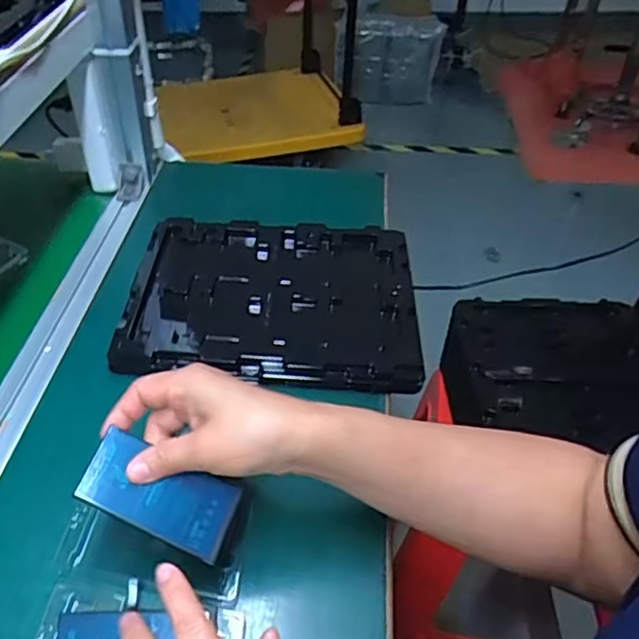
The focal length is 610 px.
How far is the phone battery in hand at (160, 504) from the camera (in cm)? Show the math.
Opposite edges: (92, 458), (231, 528)
Actual size ~ 10.0 cm
Apparent size = sqrt((231 - 92)**2 + (528 - 458)**2) = 156 px
Depth = focal length * actual size / apparent size = 610 * 10.0 / 156 = 39.1 cm
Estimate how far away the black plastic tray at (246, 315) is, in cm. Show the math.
Opposite edges: (108, 347), (424, 367)
Actual size ~ 31.3 cm
Apparent size = sqrt((424 - 108)**2 + (367 - 347)**2) = 317 px
Depth = focal length * actual size / apparent size = 610 * 31.3 / 317 = 60.2 cm
